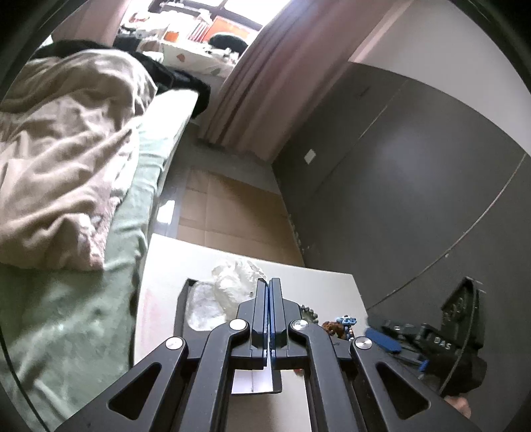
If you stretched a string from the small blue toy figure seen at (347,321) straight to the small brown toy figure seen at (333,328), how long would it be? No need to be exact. Roughly 4 cm.
